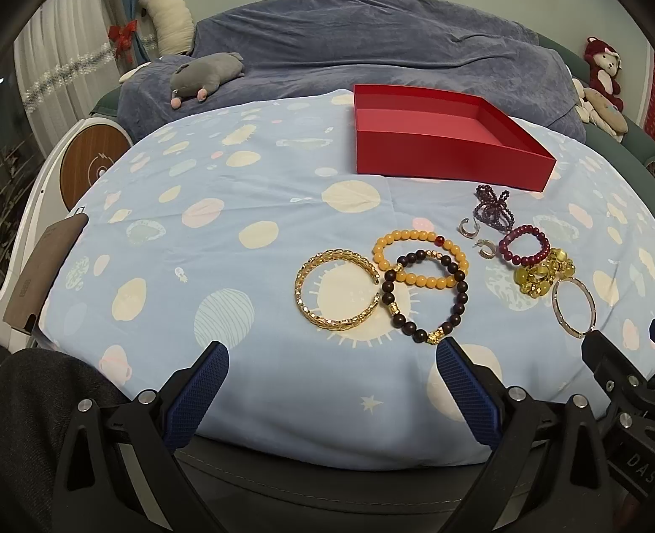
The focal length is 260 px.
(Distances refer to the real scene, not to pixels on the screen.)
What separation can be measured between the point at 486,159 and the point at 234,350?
0.285m

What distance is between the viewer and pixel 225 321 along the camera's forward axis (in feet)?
0.532

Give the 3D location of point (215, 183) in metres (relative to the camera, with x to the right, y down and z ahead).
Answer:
(-0.130, -0.096, 0.272)

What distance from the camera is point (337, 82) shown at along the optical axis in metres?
0.782

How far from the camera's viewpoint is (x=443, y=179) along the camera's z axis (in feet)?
0.810

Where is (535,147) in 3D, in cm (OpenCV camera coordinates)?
(26.7, -15.3, 22.7)

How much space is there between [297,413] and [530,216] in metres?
0.275

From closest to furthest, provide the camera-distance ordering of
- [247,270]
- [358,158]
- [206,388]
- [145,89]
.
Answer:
[206,388], [247,270], [358,158], [145,89]

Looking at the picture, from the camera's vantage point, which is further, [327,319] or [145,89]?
[145,89]

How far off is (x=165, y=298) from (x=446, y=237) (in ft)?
0.759

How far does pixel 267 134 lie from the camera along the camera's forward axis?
34.9cm

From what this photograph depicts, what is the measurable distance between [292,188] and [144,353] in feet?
0.653

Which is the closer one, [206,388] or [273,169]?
[206,388]

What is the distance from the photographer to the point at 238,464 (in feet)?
0.361

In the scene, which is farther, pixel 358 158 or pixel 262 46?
pixel 262 46

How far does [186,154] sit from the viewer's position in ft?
1.142

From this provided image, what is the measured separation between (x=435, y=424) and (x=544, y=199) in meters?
0.284

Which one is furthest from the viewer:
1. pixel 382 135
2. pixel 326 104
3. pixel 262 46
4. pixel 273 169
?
pixel 262 46

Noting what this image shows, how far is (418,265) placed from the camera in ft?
0.588

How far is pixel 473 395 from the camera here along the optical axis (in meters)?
0.073

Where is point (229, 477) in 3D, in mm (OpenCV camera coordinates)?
(-56, 120, 103)

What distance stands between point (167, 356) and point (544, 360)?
0.257m

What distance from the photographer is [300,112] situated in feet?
1.348
